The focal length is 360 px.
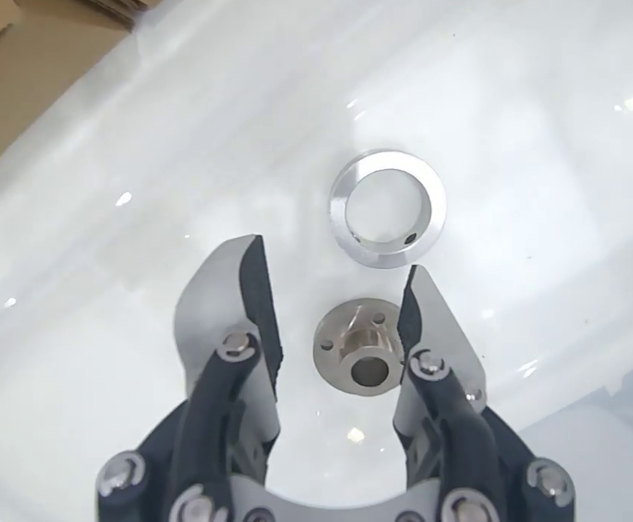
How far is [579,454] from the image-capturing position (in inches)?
8.85

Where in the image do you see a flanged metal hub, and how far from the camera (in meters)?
(359, 357), 0.165 meters

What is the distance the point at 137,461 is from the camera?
6.9 cm

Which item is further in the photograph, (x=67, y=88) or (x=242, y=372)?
(x=67, y=88)

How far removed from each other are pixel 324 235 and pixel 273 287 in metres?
0.037

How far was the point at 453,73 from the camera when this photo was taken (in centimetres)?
14.4

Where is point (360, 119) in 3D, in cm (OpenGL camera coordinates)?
(1.9, 5.9, -15.2)

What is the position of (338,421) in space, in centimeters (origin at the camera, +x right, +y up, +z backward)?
(1.3, -9.6, -20.9)

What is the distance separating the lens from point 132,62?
147 mm

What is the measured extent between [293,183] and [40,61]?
0.096 meters

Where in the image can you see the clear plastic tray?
(54, 296)

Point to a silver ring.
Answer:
[387,206]

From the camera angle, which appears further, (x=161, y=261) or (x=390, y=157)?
(x=161, y=261)

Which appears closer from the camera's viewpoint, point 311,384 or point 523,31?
point 523,31

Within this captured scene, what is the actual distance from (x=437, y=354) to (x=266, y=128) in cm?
11.4

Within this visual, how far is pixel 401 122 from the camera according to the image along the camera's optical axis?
15.2 cm

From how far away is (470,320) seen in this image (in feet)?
0.601

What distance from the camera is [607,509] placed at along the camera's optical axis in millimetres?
211

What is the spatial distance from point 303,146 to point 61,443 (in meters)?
0.238

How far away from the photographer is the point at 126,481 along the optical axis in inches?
2.60
